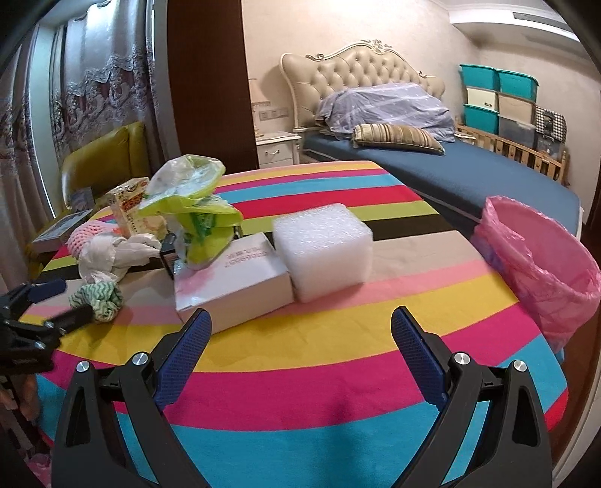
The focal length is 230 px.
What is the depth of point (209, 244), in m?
0.18
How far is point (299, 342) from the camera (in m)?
0.16
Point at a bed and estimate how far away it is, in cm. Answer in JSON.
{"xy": [451, 169], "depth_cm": 89.1}
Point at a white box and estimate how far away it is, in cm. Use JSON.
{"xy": [233, 278], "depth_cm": 16.2}
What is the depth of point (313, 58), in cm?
153.4
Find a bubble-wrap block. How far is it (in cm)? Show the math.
Location: (323, 250)
Opposite edges: (284, 263), (371, 231)
Size in pixels = sqrt((371 - 284)**2 + (263 - 231)**2) = 93 px
True size ~ 7.0 cm
Depth = focal length * true size / size in pixels = 230 * 7.0 / 93 = 17.3 cm
